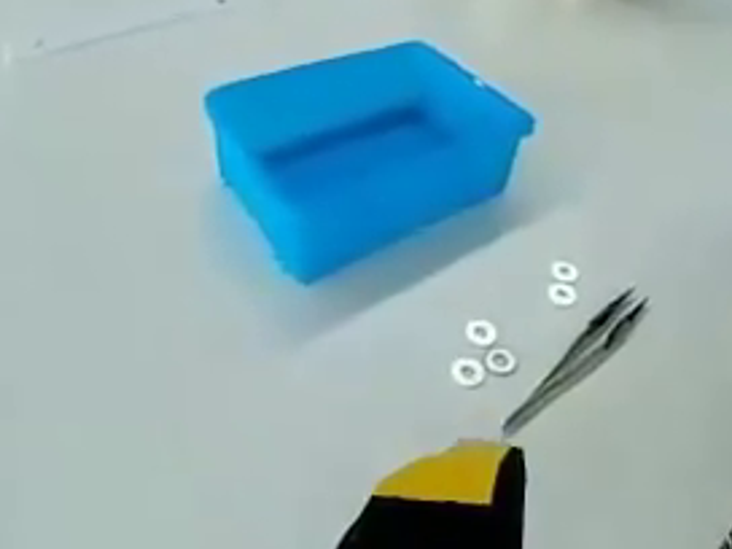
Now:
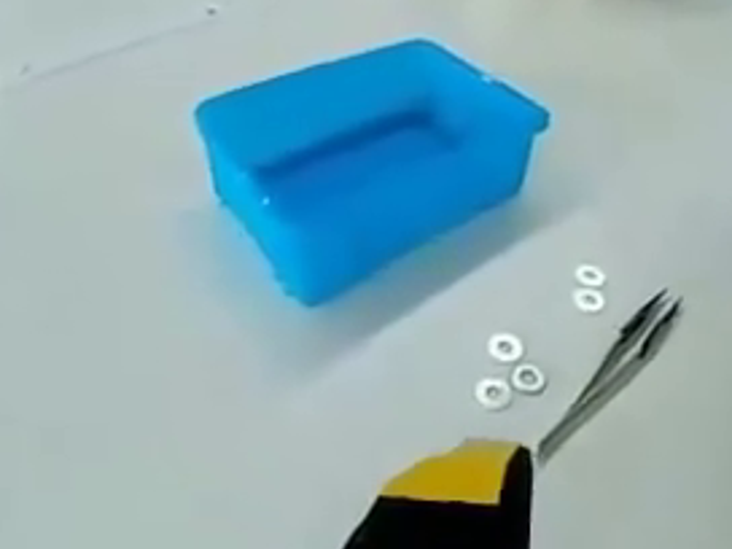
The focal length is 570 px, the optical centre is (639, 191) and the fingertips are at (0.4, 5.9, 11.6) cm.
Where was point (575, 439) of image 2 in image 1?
[539, 417]
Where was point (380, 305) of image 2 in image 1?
[370, 286]
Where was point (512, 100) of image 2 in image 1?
[500, 105]
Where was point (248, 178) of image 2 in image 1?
[253, 164]
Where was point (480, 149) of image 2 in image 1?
[469, 148]
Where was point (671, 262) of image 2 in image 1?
[644, 263]
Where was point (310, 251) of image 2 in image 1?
[308, 234]
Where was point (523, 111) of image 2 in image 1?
[510, 116]
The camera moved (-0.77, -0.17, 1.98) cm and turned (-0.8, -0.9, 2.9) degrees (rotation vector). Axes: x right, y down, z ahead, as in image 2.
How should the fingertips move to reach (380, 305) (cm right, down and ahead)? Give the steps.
Same point in image 1: (370, 286)
Lens distortion: too large to triangulate
Depth ≈ 23.8 cm
Right of the camera ≈ -11.8 cm
Down from the camera ≈ 5.2 cm
From the fingertips = (right, down, depth) − fingertips = (-11.8, 5.2, 23.8) − (0.4, 5.9, 11.6) = (-12.2, -0.7, 12.2) cm
Between the fingers? no
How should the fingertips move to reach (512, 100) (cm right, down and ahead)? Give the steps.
Same point in image 1: (500, 105)
Lens distortion: small
Corrected for the turn = (500, 105) rotated by (0.8, 0.9, -2.9) degrees = (505, 104)
Disparity in x = 505 − 512 = -7 px, too small to triangulate
Depth ≈ 31.9 cm
Right of the camera ≈ -7.3 cm
Down from the camera ≈ -5.2 cm
From the fingertips = (right, down, depth) − fingertips = (-7.3, -5.2, 31.9) − (0.4, 5.9, 11.6) = (-7.7, -11.1, 20.3) cm
Between the fingers? no
